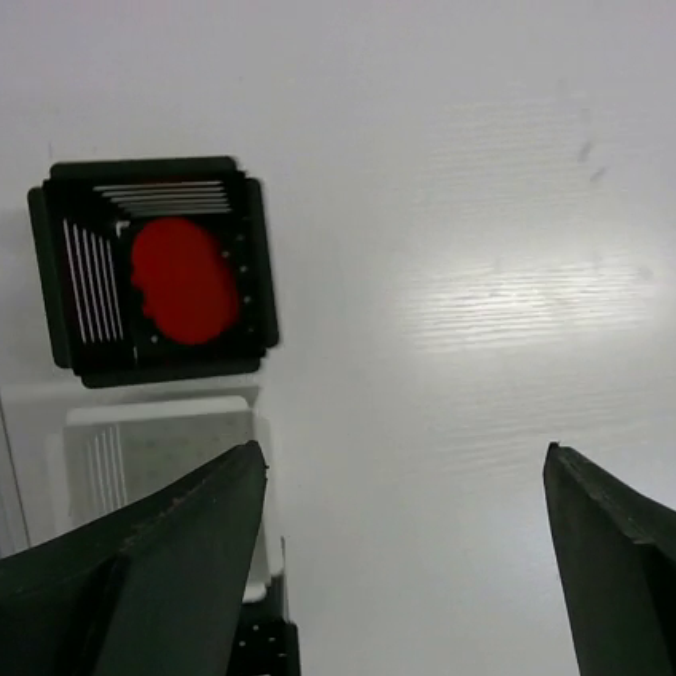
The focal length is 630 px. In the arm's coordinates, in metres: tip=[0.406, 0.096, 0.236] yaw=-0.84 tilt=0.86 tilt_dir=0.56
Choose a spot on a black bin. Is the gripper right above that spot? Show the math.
Black bin: pixel (153, 375)
Spot straight below the gripper: (345, 404)
Offset right in the image ≈ -0.082 m
Offset up in the image ≈ 0.020 m
Image right, in the arm's axes = (cos(yaw), sin(yaw)) = (cos(-0.84), sin(-0.84)) = (0.667, -0.745)
Image up, in the arm's axes = (-sin(yaw), cos(yaw)) = (0.745, 0.667)
Move = offset right × image right + offset up × image up = -0.082 × (0.667, -0.745) + 0.020 × (0.745, 0.667) = (-0.040, 0.074) m
Target = tip + move = (0.406, 0.096) + (-0.040, 0.074) = (0.366, 0.170) m
Length of the move = √((-0.040)² + 0.074²) = 0.084 m
Lined up (within 0.02 m)? 0.084 ≥ 0.02, so no
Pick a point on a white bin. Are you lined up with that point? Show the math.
White bin: pixel (137, 447)
Spot straight below the gripper: (345, 404)
Offset right in the image ≈ -0.091 m
Offset up in the image ≈ -0.011 m
Image right, in the arm's axes = (cos(yaw), sin(yaw)) = (cos(-0.84), sin(-0.84)) = (0.667, -0.745)
Image up, in the arm's axes = (-sin(yaw), cos(yaw)) = (0.745, 0.667)
Move = offset right × image right + offset up × image up = -0.091 × (0.667, -0.745) + (-0.011) × (0.745, 0.667) = (-0.069, 0.060) m
Target = tip + move = (0.406, 0.096) + (-0.069, 0.060) = (0.337, 0.156) m
Length of the move = √((-0.069)² + 0.060²) = 0.091 m
Lined up (within 0.02 m)? 0.091 ≥ 0.02, so no
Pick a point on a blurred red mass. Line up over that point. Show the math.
Blurred red mass: pixel (182, 282)
Spot straight below the gripper: (345, 404)
Offset right in the image ≈ -0.081 m
Offset up in the image ≈ 0.063 m
Image right, in the arm's axes = (cos(yaw), sin(yaw)) = (cos(-0.84), sin(-0.84)) = (0.667, -0.745)
Image up, in the arm's axes = (-sin(yaw), cos(yaw)) = (0.745, 0.667)
Move = offset right × image right + offset up × image up = -0.081 × (0.667, -0.745) + 0.063 × (0.745, 0.667) = (-0.007, 0.102) m
Target = tip + move = (0.406, 0.096) + (-0.007, 0.102) = (0.399, 0.198) m
Length of the move = √((-0.007)² + 0.102²) = 0.102 m
Lined up before moving (within 0.02 m)? 0.102 ≥ 0.02, so no
